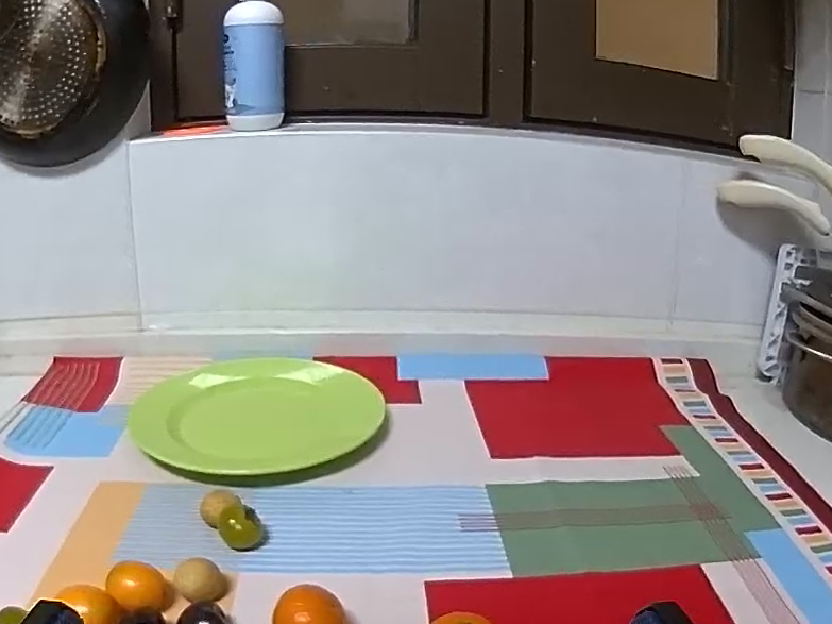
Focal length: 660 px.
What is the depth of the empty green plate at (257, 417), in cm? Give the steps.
Physical span ≈ 22.1 cm
Edge pixels: (126, 428), (388, 411)
Span in the image = √((388 − 126)² + (428 − 411)²) = 263 px
Depth = focal length × physical span ÷ span in the image = 660 × 22.1 ÷ 263 = 55.5 cm
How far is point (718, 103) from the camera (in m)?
0.621
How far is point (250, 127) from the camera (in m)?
0.598
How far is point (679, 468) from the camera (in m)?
0.499
